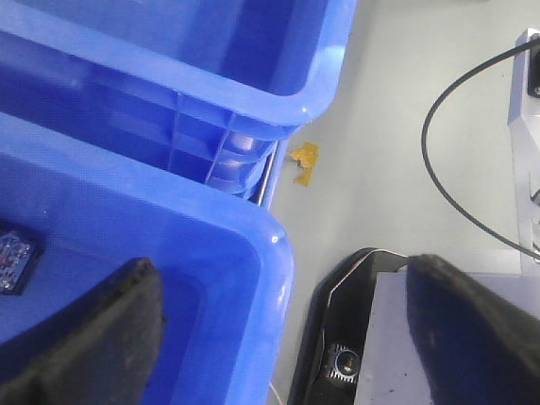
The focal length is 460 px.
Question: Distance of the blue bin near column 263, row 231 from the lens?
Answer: That's 202 millimetres.

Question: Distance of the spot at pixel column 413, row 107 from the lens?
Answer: That's 1243 millimetres.

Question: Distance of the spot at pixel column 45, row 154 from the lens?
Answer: That's 188 millimetres.

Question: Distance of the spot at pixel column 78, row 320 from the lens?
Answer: That's 83 millimetres.

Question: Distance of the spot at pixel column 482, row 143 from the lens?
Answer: That's 1254 millimetres.

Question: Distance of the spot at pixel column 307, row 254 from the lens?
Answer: That's 1076 millimetres.

